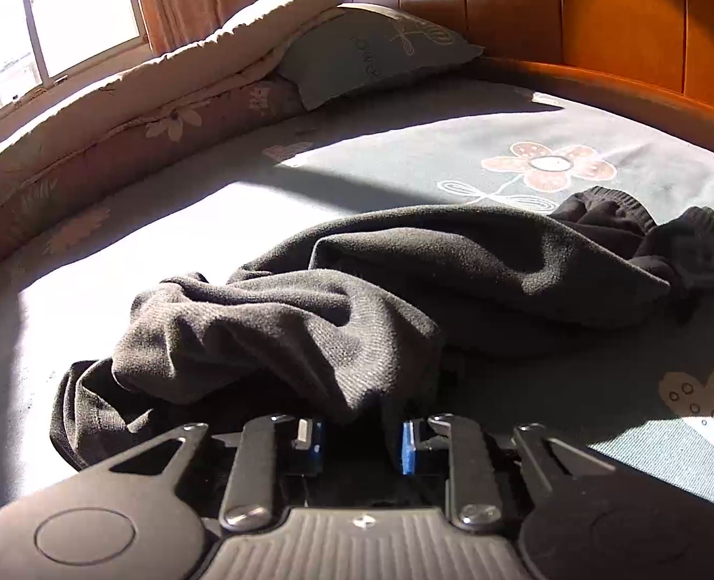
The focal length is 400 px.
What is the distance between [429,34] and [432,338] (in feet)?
2.399

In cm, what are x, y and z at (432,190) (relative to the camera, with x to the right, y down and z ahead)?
(7.4, -9.9, 38.1)

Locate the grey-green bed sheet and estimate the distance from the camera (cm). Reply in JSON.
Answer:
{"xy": [422, 159], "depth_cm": 44.5}

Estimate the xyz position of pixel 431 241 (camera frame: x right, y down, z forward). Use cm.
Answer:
(3.1, -2.0, 16.2)

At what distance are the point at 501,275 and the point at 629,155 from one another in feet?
1.266

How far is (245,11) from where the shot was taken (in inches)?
29.79

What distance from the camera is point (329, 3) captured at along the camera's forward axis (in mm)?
668

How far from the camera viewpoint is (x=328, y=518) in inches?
2.37

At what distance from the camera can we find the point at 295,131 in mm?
625

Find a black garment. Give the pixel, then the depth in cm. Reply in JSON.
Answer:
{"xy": [422, 287], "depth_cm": 16.8}

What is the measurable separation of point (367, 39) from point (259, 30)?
211 mm

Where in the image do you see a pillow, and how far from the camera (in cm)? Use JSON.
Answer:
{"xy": [368, 52], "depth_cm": 64.5}

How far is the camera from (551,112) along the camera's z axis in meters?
0.524

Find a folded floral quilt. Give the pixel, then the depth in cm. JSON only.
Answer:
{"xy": [101, 121], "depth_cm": 56.2}

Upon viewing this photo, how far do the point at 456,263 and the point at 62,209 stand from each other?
71.1 cm

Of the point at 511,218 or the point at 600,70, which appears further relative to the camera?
the point at 600,70

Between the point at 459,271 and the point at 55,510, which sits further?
the point at 459,271

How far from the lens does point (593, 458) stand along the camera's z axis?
0.236 ft

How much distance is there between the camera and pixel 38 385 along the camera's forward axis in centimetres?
25.4

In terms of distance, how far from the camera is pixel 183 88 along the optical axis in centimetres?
62.3

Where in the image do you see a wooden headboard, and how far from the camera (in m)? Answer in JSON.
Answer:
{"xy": [609, 14], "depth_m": 0.414}

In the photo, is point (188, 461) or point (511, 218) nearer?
point (188, 461)
